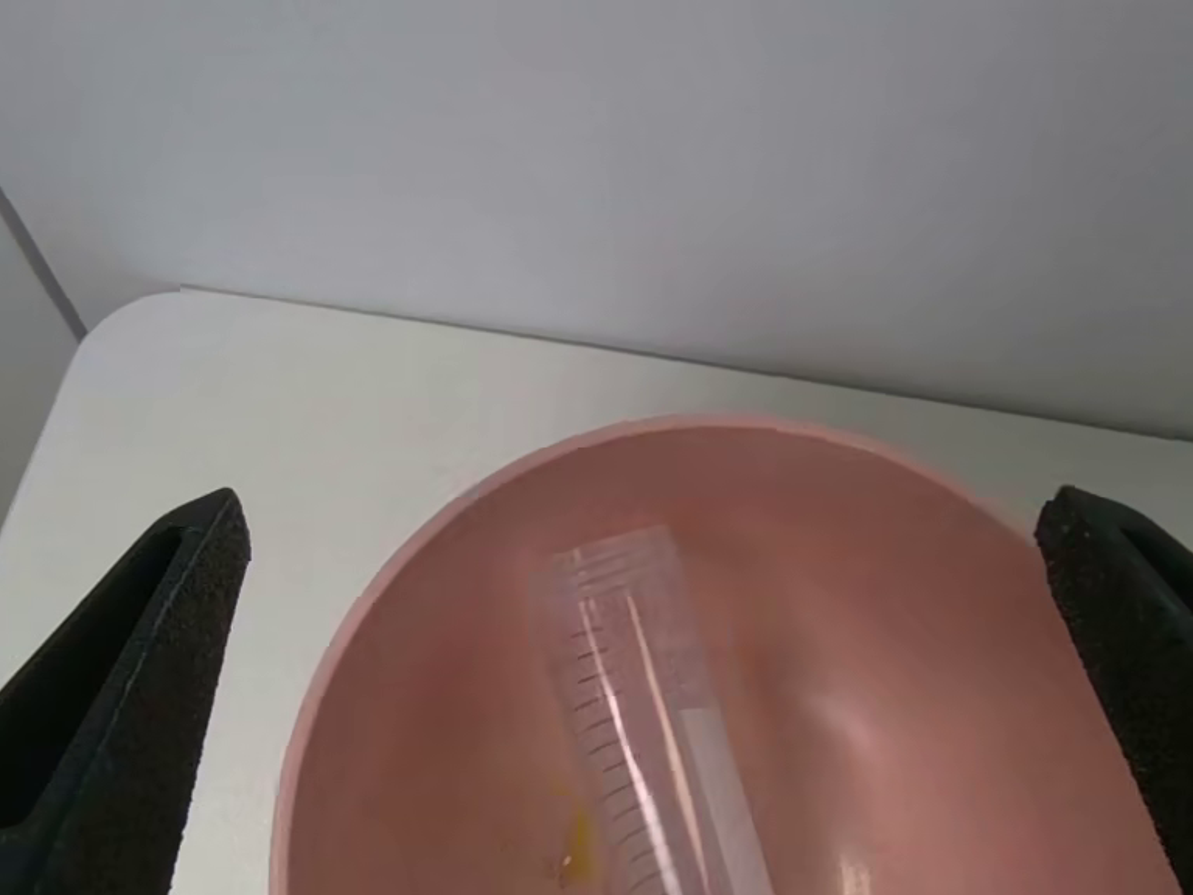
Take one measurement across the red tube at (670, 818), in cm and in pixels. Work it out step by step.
True size ≈ 3.2 cm
Edges: (605, 837), (745, 798)
Size in the image = sqrt((745 - 605)^2 + (837 - 798)^2) = 145 px
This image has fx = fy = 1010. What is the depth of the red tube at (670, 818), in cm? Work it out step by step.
Distance from the camera = focal length * true size / size in the image = 1010 * 3.2 / 145 = 22.3 cm
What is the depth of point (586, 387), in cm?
27.3
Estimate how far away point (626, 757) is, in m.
0.22
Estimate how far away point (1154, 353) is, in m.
0.25
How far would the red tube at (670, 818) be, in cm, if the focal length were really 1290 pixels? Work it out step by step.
Distance from the camera = focal length * true size / size in the image = 1290 * 3.2 / 145 = 28.5 cm
